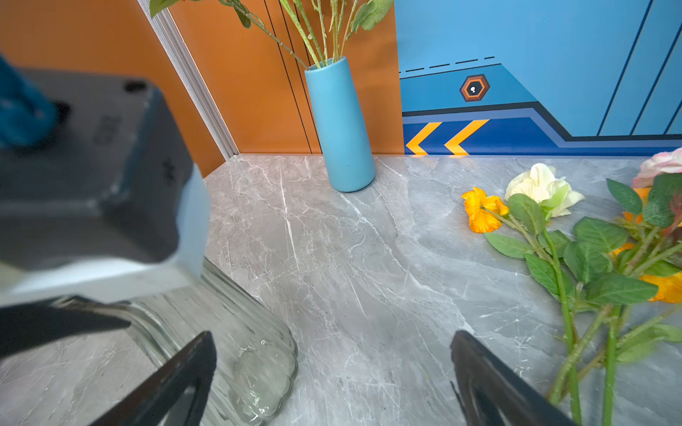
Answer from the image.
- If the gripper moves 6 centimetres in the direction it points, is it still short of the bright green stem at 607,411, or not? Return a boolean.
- False
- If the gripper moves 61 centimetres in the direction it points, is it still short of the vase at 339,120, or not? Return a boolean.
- False
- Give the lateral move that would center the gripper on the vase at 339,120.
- 1.6 centimetres to the right
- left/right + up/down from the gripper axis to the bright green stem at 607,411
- 20.9 centimetres to the right and 12.4 centimetres down
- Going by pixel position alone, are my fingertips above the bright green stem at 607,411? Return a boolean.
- True
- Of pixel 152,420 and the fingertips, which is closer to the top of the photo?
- The fingertips
